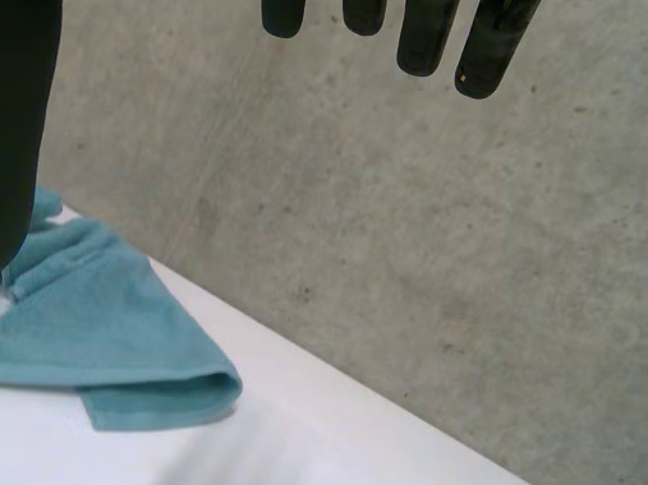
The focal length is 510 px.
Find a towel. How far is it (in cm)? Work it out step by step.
Position in the image: (92, 324)
Endpoints: (4, 289), (233, 402)
Apparent span = sqrt((233 - 4)^2 + (402 - 289)^2) = 255 px
Real span ≈ 24.9 cm
Depth = focal length * real span / apparent span = 510 * 24.9 / 255 = 49.8 cm
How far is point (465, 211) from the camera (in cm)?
64.4
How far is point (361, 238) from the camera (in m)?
0.686
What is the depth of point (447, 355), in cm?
66.8
